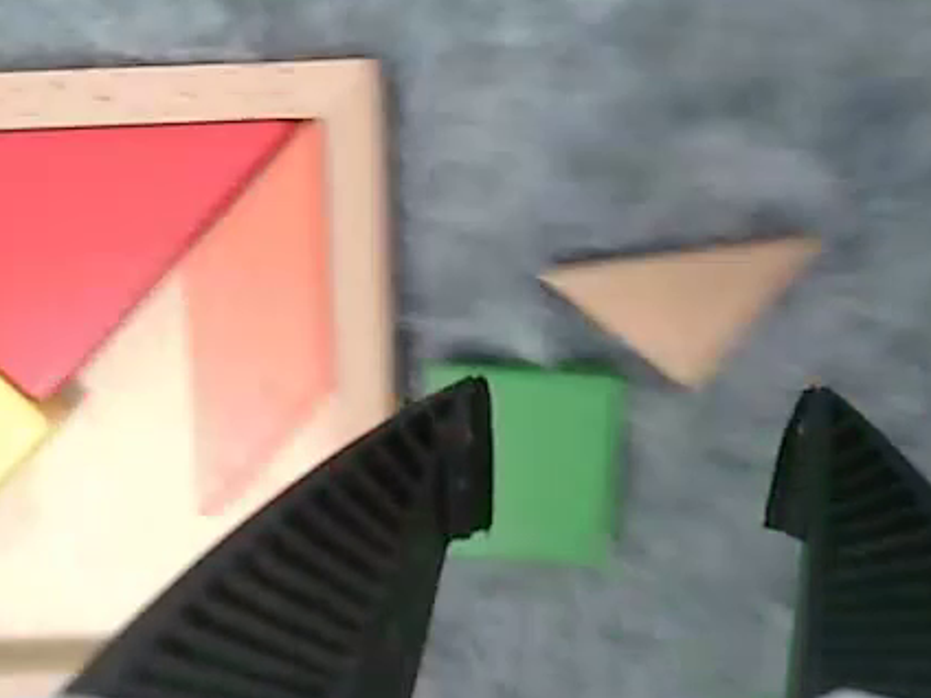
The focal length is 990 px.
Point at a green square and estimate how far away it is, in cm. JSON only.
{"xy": [541, 462], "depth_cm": 17.8}
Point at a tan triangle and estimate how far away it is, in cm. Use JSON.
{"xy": [683, 299], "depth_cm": 17.5}
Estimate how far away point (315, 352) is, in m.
0.176
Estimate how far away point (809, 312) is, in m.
0.182
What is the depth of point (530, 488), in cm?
17.9
